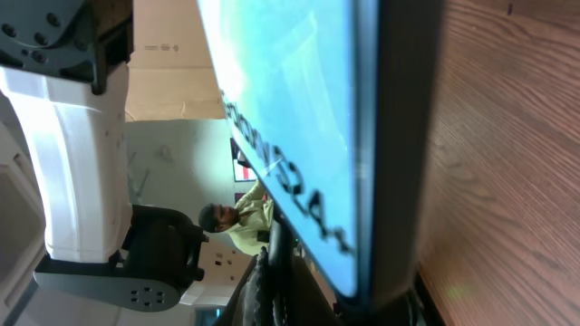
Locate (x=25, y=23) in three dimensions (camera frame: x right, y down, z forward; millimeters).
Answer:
(-128, -67, 143)

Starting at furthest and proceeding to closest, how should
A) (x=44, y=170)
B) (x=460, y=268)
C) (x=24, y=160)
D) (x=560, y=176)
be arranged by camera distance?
(x=24, y=160), (x=460, y=268), (x=560, y=176), (x=44, y=170)

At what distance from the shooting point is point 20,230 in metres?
2.230

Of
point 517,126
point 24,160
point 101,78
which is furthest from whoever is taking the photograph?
point 24,160

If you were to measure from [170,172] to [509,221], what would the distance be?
3.896 metres

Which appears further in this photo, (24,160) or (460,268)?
(24,160)

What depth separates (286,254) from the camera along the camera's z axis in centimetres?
8.2

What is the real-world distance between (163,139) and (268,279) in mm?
3998

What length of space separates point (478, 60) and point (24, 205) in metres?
3.016

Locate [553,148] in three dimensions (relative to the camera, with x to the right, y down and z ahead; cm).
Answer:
(21.8, -1.0, 23.9)

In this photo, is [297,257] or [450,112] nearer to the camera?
[297,257]

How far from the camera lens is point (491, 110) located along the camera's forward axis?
0.985 ft

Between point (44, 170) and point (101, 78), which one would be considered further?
point (44, 170)

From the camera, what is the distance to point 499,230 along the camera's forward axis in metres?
0.297

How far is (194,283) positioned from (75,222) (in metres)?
0.127

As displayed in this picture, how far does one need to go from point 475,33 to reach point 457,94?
0.224ft

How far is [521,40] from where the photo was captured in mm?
263

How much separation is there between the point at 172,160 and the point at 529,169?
3.882 m

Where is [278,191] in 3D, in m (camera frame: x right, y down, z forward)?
(-0.002, 0.006, 0.059)

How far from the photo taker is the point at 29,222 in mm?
2313

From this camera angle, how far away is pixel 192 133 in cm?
367.0

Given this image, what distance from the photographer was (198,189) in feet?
12.338

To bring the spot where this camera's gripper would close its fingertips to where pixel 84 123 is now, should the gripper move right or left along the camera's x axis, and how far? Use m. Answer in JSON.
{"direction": "left", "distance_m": 0.130}

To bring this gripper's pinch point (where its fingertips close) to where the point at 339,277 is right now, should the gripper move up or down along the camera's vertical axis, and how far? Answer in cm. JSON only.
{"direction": "up", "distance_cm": 1.8}

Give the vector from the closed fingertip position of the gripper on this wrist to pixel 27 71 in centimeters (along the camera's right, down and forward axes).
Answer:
(-14.3, -8.5, 6.6)

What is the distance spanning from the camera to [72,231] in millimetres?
238

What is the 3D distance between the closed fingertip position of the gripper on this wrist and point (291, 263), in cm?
1.6
